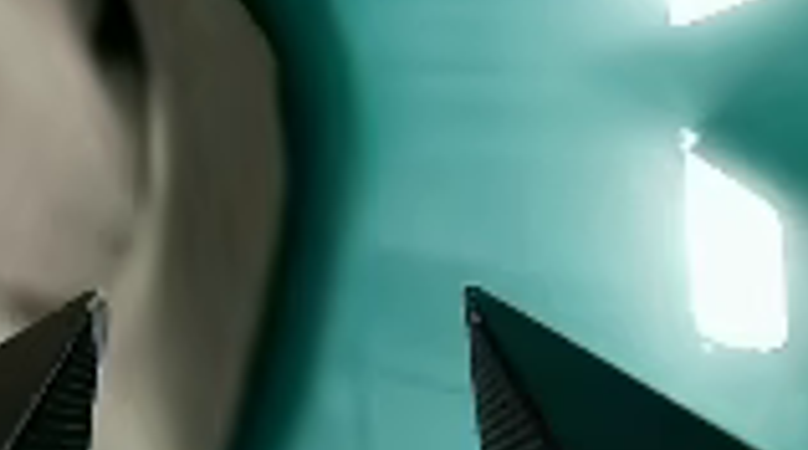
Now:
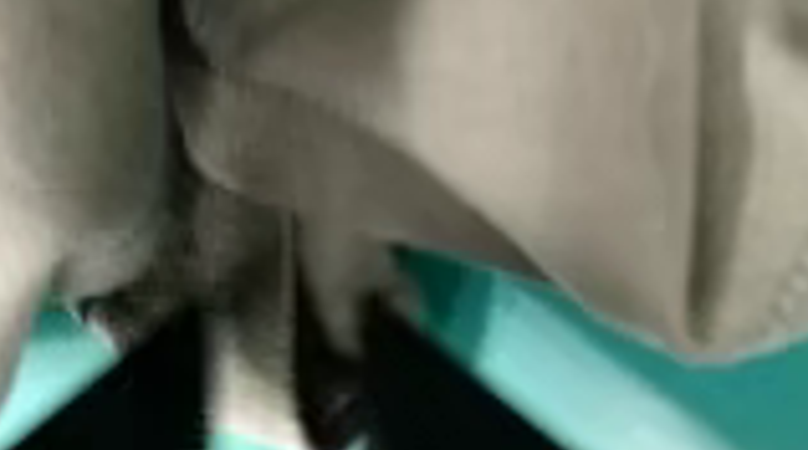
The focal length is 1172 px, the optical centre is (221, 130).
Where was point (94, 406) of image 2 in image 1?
on the gripper
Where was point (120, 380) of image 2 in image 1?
on the gripper
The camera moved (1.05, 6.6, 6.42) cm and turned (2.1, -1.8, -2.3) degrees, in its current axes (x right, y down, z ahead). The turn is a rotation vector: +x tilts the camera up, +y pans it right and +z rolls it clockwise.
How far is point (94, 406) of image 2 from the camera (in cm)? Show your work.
In image 1: it moves with the camera, so can't triangulate
Depth by eye: about 14.9 cm
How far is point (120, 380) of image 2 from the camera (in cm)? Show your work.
In image 1: it moves with the camera, so can't triangulate
Depth by eye: about 15.7 cm
